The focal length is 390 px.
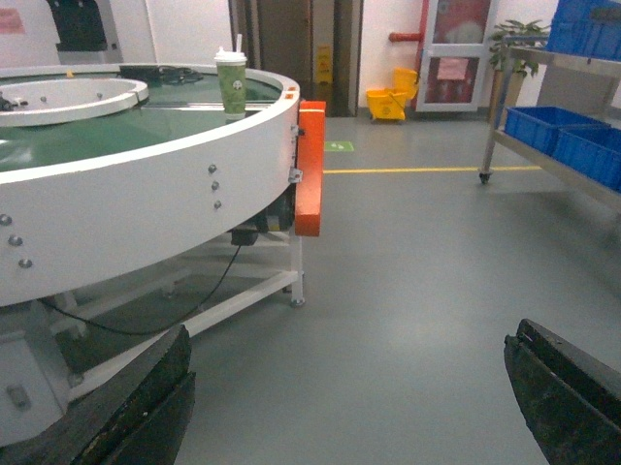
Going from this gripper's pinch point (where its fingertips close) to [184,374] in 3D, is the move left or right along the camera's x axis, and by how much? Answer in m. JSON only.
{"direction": "left", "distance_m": 0.056}

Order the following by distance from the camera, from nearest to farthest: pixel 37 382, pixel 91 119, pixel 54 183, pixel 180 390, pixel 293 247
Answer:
pixel 180 390
pixel 54 183
pixel 37 382
pixel 91 119
pixel 293 247

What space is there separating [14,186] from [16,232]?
0.273 ft

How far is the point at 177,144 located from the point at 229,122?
0.329 meters

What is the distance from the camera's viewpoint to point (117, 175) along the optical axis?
742 millimetres

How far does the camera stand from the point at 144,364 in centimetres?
7.9

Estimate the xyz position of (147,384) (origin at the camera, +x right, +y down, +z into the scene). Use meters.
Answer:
(-0.034, 0.028, 0.078)

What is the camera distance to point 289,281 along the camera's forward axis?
157.8 centimetres

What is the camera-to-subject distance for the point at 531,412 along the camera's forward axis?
108 mm

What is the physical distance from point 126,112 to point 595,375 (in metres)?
1.414

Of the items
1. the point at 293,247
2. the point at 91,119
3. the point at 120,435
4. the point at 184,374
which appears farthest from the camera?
the point at 293,247

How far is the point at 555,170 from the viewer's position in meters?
2.062

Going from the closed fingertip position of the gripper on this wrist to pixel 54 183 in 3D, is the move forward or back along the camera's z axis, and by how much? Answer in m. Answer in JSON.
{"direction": "forward", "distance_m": 0.583}

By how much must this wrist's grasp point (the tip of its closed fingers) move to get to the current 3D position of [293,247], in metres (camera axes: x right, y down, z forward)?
(-0.110, -0.004, 1.442)

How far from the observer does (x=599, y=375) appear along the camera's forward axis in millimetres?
77

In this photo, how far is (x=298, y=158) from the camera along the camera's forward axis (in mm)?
1261

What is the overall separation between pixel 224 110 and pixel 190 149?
1.282 ft

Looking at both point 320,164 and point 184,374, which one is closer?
point 184,374

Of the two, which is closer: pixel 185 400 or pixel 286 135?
pixel 185 400

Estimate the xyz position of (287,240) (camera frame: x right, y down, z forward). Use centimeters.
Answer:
(-14.4, -1.0, 178.1)

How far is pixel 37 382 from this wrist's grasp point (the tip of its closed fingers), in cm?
110.1

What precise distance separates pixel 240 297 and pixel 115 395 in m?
1.407

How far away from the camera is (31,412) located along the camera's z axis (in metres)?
0.944

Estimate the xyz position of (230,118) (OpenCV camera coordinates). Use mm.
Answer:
(-261, -366, 1149)

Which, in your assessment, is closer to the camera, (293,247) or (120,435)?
(120,435)

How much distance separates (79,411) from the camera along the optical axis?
0.068 m

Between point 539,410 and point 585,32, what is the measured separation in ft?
8.431
